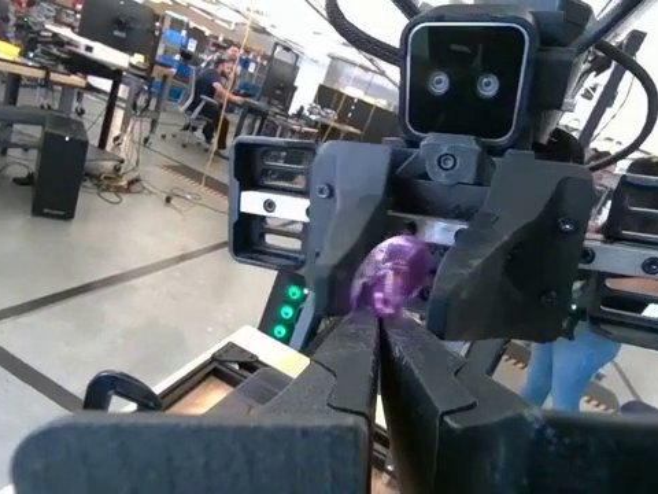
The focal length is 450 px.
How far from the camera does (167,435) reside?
0.04 metres

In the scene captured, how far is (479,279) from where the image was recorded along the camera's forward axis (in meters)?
0.11

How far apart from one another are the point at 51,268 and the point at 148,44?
2197 millimetres

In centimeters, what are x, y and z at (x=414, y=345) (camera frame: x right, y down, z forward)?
(1.6, 1.8, 8.1)

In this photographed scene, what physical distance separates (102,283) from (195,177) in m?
2.92

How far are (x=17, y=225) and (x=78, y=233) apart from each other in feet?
1.10

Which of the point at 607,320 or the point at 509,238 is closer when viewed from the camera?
the point at 509,238

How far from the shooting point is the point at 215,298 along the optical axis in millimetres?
2801

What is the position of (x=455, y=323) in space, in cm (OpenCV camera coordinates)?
(2.9, 1.8, 10.2)

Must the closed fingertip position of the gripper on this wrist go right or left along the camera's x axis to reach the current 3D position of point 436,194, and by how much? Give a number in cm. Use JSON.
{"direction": "right", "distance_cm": 2.9}

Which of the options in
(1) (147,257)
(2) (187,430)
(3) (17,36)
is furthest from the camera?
(3) (17,36)

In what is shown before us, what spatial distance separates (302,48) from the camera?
5.28 metres

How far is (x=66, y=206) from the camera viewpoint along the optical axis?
3.04 meters

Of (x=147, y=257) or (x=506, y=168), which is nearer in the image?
(x=506, y=168)

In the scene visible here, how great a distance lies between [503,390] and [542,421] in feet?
0.09

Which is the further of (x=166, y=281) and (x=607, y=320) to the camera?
(x=166, y=281)

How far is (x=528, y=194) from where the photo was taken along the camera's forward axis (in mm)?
137

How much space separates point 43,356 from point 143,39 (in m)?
2.87

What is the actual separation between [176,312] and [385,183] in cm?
253.5

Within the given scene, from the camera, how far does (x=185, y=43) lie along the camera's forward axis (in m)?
5.08

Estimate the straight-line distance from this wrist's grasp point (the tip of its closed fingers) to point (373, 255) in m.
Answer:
0.02

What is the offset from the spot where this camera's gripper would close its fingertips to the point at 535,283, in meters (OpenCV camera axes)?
(0.056, -0.008, 0.038)

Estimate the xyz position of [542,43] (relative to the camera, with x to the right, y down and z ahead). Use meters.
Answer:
(0.080, -0.077, 0.164)

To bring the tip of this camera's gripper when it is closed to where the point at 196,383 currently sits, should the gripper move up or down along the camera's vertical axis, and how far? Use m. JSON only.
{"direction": "down", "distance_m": 0.187}

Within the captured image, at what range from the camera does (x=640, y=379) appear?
11.795ft

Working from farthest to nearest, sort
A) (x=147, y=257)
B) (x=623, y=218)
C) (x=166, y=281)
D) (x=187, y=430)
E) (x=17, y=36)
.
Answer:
(x=17, y=36) > (x=147, y=257) > (x=166, y=281) > (x=623, y=218) > (x=187, y=430)

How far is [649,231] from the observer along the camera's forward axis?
15.5cm
